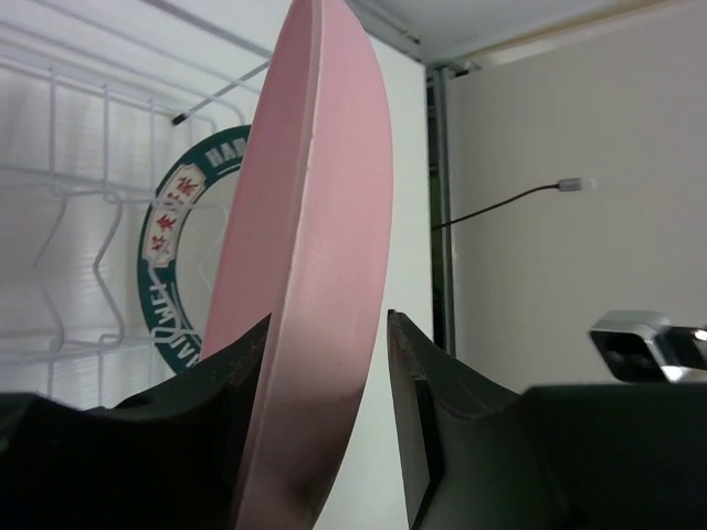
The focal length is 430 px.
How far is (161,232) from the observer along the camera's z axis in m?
0.302

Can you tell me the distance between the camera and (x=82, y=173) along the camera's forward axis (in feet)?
0.919

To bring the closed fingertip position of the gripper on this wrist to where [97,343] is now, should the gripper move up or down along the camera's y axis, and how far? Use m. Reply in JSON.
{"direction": "down", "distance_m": 0.034}

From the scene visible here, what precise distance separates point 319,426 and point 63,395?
0.262 m

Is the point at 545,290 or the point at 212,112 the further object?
the point at 545,290

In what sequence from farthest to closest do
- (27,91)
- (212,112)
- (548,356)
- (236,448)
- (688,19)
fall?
1. (548,356)
2. (688,19)
3. (212,112)
4. (27,91)
5. (236,448)

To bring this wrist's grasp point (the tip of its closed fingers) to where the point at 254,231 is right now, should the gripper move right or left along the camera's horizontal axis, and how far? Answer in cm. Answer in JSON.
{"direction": "left", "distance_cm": 4.7}

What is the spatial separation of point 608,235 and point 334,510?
0.584 m

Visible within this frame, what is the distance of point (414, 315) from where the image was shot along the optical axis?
24.53 inches

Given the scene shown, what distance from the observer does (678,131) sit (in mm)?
632

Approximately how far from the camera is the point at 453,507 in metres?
0.063

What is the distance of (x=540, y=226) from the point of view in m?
0.766

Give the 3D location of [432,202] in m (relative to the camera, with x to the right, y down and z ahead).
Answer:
(0.151, -0.126, 0.872)

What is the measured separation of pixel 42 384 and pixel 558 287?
73.5cm

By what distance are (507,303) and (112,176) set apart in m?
0.700

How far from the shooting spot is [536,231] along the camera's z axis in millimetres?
771

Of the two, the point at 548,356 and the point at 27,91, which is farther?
the point at 548,356

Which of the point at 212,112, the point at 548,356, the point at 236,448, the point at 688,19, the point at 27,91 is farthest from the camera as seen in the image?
the point at 548,356

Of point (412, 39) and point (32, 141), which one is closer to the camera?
point (32, 141)

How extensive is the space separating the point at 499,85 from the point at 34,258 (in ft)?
2.512

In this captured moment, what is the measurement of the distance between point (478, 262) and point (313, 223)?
31.29 inches

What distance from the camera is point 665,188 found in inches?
25.42

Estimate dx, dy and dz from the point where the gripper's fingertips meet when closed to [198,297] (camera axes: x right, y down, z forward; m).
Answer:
(-0.107, 0.004, 0.158)

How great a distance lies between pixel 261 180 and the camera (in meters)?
0.222

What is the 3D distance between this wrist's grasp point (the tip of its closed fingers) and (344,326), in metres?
0.059

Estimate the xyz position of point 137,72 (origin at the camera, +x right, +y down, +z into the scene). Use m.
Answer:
(-0.157, -0.137, 0.305)

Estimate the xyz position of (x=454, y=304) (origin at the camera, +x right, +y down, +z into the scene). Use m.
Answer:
(0.195, 0.078, 0.870)
